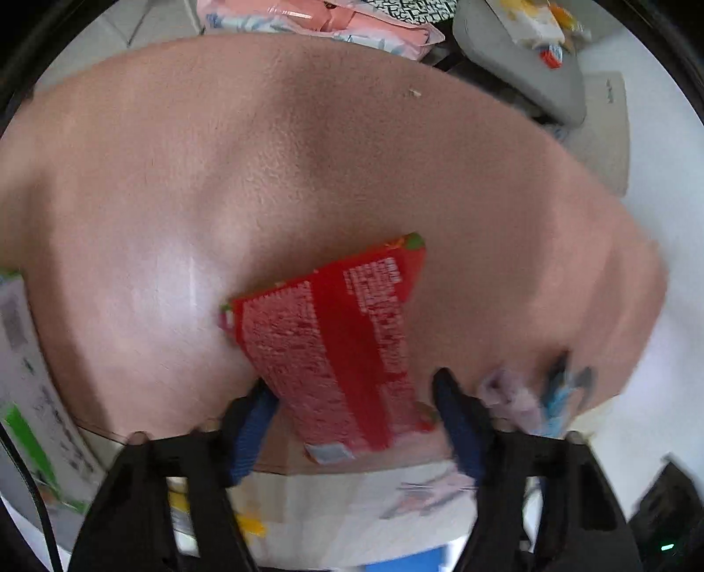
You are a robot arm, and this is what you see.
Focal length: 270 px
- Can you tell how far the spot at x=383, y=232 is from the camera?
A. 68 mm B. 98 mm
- B
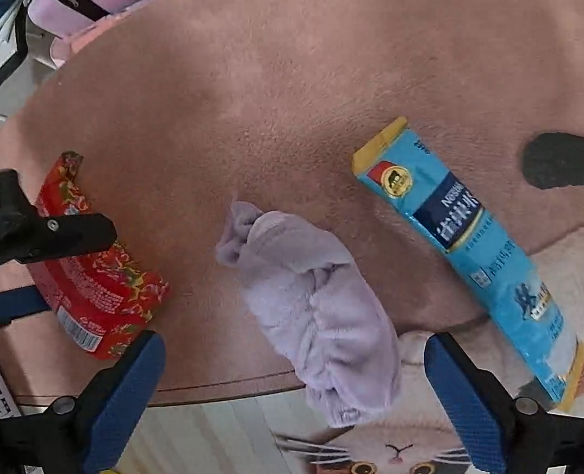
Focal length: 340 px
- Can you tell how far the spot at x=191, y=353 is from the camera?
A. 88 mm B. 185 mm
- B
